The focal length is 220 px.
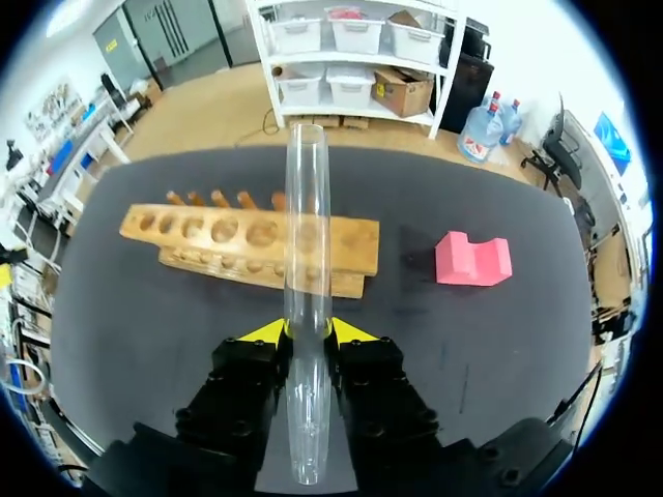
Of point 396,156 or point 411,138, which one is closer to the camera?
point 396,156

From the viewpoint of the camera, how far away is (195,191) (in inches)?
11.00

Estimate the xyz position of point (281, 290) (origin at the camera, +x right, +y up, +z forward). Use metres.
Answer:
(-0.033, -0.049, 0.211)

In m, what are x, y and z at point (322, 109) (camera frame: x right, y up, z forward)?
(0.051, 0.870, 1.265)

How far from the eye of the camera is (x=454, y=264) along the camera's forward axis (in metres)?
0.166

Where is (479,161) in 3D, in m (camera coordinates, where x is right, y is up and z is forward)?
(1.143, 0.556, 1.137)

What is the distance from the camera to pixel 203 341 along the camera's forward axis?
192mm

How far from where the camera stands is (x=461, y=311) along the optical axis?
0.182 m

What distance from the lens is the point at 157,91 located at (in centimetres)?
218.1

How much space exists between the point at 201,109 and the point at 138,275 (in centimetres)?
235.2

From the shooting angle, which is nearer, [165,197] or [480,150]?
[165,197]

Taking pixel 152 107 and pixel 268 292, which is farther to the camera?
pixel 152 107

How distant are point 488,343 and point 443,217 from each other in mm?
157

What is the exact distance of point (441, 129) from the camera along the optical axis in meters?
1.330

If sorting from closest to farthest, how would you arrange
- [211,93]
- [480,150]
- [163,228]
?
[163,228], [480,150], [211,93]

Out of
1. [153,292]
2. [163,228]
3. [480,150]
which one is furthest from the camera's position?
[480,150]

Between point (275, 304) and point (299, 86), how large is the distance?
139.8cm

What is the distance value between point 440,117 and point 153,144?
2.595 m

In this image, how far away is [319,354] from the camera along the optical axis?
94 mm

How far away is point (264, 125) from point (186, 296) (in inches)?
64.27

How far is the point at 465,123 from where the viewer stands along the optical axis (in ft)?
3.832

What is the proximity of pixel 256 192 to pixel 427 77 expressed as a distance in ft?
4.824

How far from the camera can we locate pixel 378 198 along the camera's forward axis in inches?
9.70
